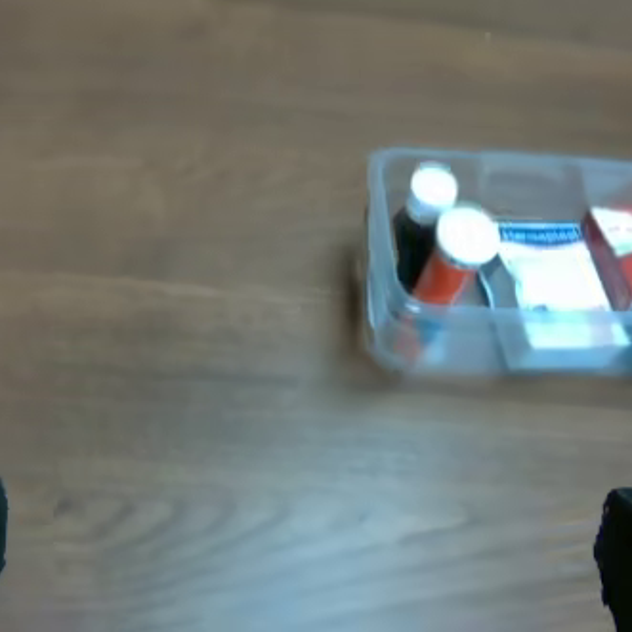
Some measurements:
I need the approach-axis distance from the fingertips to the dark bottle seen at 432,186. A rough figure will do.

12in

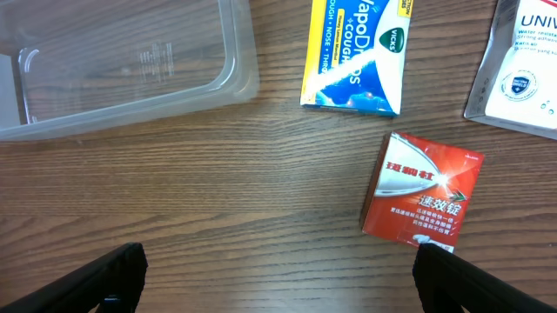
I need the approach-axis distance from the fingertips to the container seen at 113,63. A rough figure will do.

10in

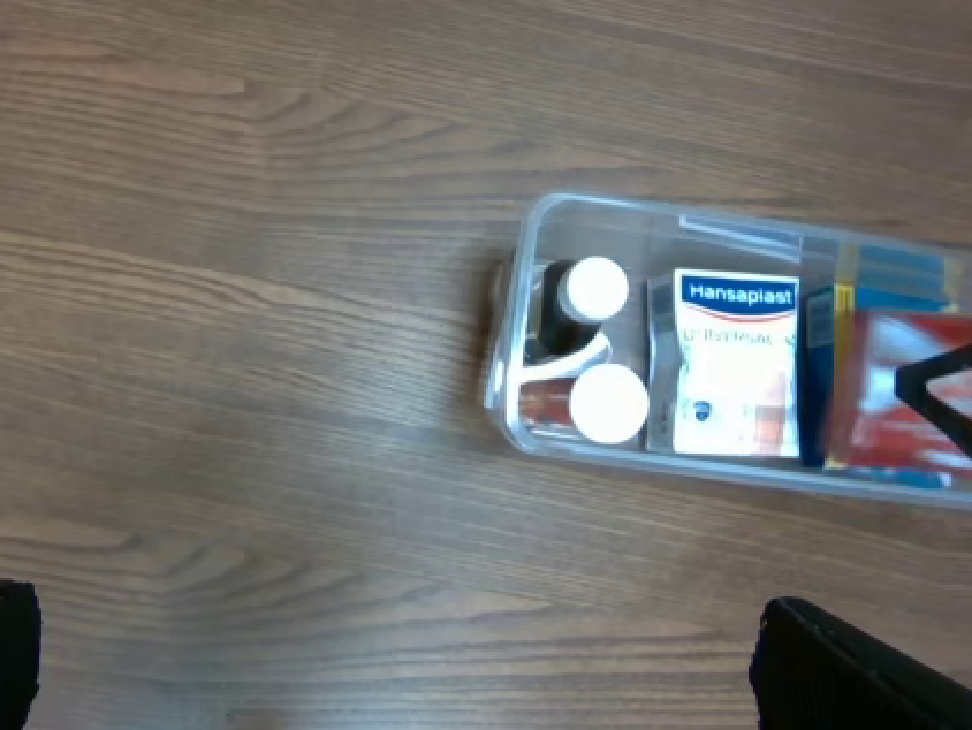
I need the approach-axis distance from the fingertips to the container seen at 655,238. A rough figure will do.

13in

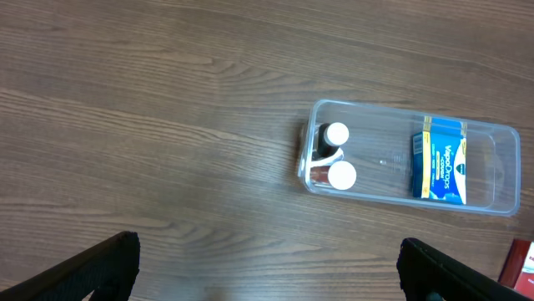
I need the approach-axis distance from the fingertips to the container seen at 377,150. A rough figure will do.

14in

